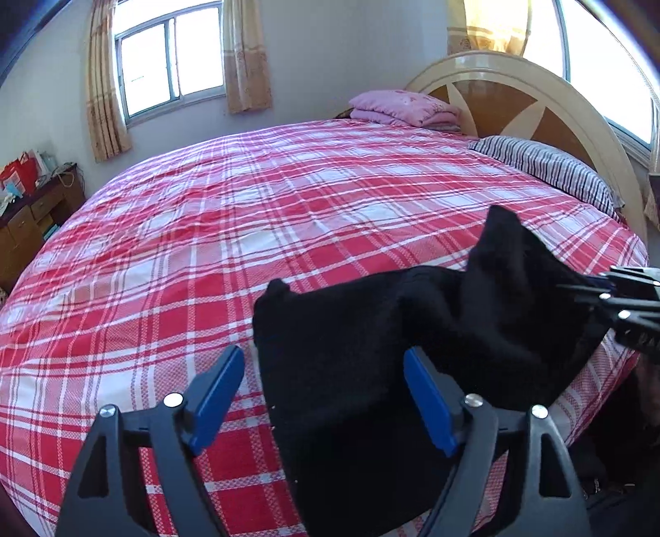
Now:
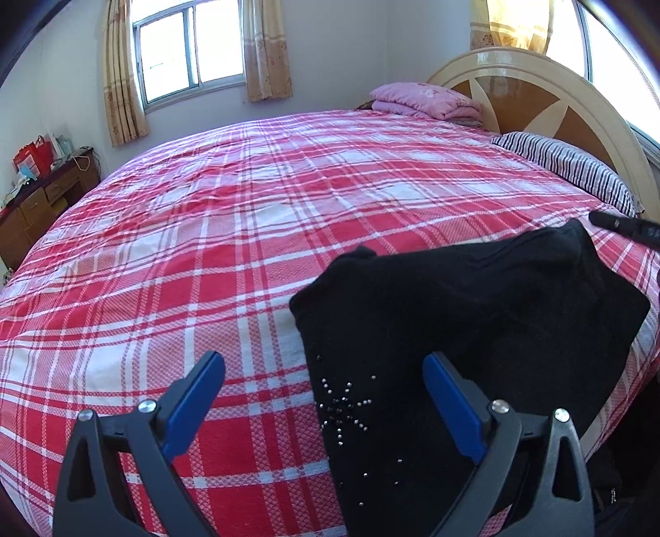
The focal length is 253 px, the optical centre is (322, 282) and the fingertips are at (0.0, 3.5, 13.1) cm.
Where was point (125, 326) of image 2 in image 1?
[129, 354]
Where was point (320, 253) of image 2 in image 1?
[300, 279]
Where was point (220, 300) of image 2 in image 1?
[215, 328]
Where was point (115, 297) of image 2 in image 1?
[116, 326]
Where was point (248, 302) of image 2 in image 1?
[239, 329]
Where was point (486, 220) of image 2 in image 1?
[456, 236]
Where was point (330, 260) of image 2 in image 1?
[309, 287]
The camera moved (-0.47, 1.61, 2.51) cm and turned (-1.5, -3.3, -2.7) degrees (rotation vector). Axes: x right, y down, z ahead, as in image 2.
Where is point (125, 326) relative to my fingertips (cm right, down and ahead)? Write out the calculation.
Same point in image 1: (129, 354)
Lens distortion: too large to triangulate
Depth ≈ 16.3 cm
Right of the camera ≈ -16.5 cm
Down from the camera ≈ 3.7 cm
Offset = (right, down, depth) - fingertips = (-16.5, 3.7, 16.3) - (0.0, 3.5, 13.1) = (-16.5, 0.2, 3.2) cm
Would closing now pinch that exact spot? no
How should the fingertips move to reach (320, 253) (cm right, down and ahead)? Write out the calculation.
Same point in image 1: (300, 279)
Lens distortion: small
With the camera's turn undone = (300, 279) rotated by (1.5, 3.3, 2.7) degrees = (315, 272)
Parallax in y = 272 - 253 = 19 px
Pixels from centre = 272 - 282 = -10 px
Depth = (focal length * move down - pixels from centre * move ahead) / parallax = (253 * 1.61 - (-10) * 2.51) / 19 = (407.33 - (-25.1)) / 19 = 432.43 / 19 = 22.8 cm
Right of the camera = (x - centre x) * depth / focal length = (320 - 322) * 22.8 / 253 = -0.2 cm
Down from the camera = (y - centre y) * depth / focal length = (253 - 282) * 22.8 / 253 = -2.6 cm
Offset = (right, down, depth) - fingertips = (-0.2, -2.6, 22.8) - (0.0, 3.5, 13.1) = (-0.2, -6.1, 9.7) cm
Would closing now pinch that exact spot? no
